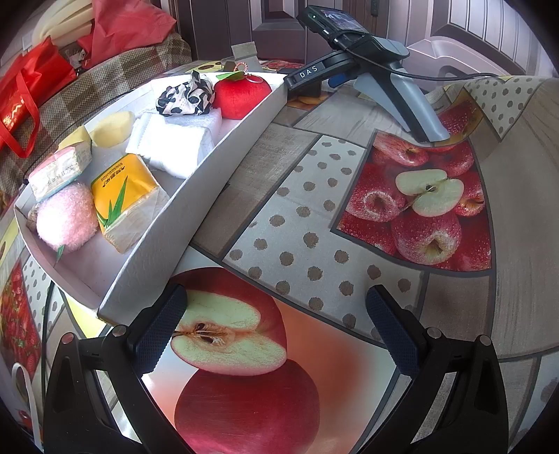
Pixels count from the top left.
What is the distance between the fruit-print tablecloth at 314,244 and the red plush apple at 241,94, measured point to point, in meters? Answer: 0.169
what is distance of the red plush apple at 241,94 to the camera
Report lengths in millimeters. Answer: 188
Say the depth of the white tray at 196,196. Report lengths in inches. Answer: 4.8
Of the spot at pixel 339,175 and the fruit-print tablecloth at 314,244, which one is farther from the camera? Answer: spot at pixel 339,175
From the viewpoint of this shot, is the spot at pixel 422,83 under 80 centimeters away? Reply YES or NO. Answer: YES
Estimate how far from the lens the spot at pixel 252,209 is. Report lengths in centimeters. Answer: 14.9
